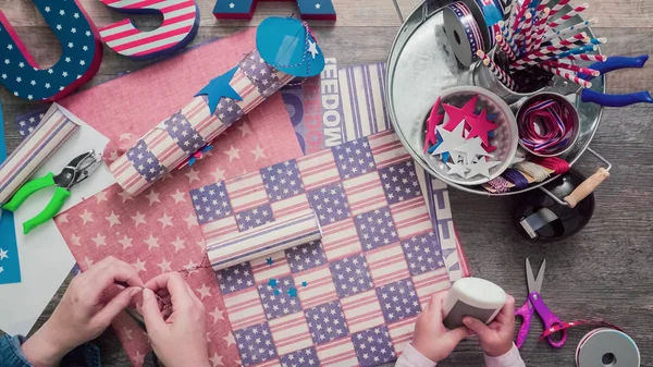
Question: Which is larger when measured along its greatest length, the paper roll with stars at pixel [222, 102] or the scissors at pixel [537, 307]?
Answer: The paper roll with stars

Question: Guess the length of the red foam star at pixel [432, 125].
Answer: 7.2 cm

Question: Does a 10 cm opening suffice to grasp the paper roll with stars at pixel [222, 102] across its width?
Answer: Yes

